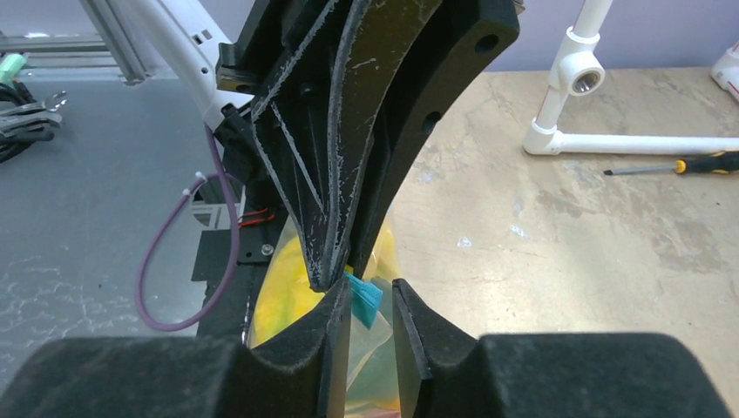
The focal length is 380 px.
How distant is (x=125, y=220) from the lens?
45.7cm

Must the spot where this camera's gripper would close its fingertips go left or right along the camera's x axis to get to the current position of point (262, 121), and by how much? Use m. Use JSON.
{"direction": "left", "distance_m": 0.046}

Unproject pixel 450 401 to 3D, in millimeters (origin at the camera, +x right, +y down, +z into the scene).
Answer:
(10, 25, 50)

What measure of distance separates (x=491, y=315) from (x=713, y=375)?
8.46 inches

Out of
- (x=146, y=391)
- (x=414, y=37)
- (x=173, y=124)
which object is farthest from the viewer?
(x=173, y=124)

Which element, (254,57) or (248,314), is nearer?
(254,57)

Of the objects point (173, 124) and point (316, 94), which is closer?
point (316, 94)

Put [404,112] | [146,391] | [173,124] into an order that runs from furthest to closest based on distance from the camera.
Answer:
[173,124]
[404,112]
[146,391]

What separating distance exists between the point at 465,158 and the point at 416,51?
1.388ft

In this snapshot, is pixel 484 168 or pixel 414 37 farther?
pixel 484 168

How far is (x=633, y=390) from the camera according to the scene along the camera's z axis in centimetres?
3.1

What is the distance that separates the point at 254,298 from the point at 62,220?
0.27 metres

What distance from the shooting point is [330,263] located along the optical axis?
14.9cm

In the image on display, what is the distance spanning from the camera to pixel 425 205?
482 millimetres

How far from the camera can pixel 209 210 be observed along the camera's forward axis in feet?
1.52

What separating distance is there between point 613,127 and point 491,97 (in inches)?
7.36

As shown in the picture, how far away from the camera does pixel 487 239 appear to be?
45.2 cm

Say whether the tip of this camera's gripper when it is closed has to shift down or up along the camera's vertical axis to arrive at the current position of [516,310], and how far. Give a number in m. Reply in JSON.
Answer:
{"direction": "down", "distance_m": 0.076}

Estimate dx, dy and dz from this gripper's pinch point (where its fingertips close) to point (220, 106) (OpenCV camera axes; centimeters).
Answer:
(-14.1, -12.5, 19.7)

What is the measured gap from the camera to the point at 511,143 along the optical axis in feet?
1.79

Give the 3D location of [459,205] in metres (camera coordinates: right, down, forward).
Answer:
(0.106, -0.010, 0.482)

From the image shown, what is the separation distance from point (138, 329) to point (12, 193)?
0.28 m

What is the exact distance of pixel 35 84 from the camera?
60.9 cm

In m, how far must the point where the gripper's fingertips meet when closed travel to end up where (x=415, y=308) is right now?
0.05

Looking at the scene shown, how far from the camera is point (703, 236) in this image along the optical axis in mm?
456

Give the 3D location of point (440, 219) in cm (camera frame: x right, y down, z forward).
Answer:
(7.9, 0.6, 46.9)

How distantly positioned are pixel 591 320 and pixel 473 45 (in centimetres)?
37.8
